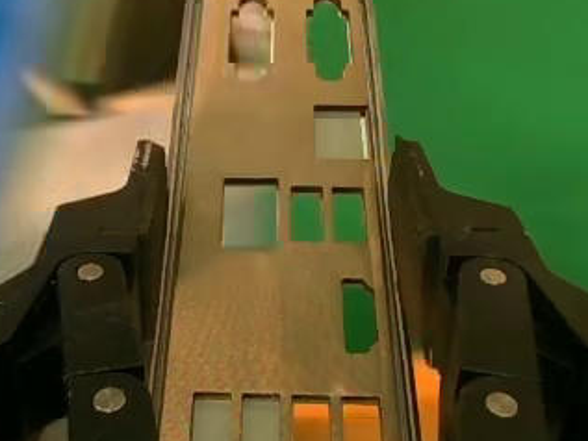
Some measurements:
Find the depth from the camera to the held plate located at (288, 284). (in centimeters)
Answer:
15.5
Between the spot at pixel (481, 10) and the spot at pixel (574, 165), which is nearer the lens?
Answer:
spot at pixel (574, 165)
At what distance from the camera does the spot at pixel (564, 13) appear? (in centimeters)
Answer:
63.5
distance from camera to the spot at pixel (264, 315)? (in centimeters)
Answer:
15.1
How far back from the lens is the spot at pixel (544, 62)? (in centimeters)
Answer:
61.1
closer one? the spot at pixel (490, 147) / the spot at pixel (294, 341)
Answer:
spot at pixel (294, 341)
